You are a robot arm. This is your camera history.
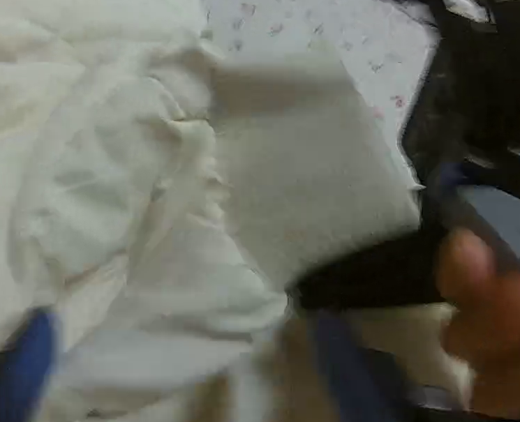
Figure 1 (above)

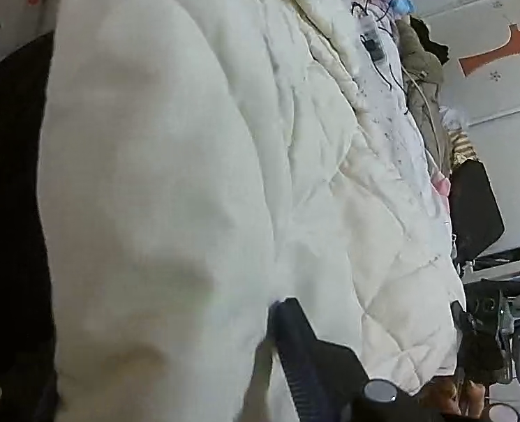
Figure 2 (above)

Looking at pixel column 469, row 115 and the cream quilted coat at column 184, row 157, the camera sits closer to the cream quilted coat at column 184, row 157.
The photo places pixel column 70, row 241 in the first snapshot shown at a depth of 15.4 cm.
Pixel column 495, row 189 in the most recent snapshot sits 160.5 cm from the camera.
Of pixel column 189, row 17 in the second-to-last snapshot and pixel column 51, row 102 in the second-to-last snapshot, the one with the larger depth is pixel column 189, row 17 in the second-to-last snapshot.
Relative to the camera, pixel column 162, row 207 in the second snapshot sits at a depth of 8.8 cm.
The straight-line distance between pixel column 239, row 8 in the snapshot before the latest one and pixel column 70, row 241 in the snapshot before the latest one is 22.3 cm.
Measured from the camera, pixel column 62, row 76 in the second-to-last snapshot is 20.2 cm away.
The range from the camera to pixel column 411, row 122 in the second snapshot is 119.6 cm.
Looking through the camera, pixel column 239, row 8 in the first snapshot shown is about 29.4 cm away.
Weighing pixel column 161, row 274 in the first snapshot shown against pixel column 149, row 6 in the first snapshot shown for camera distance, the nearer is pixel column 161, row 274 in the first snapshot shown.
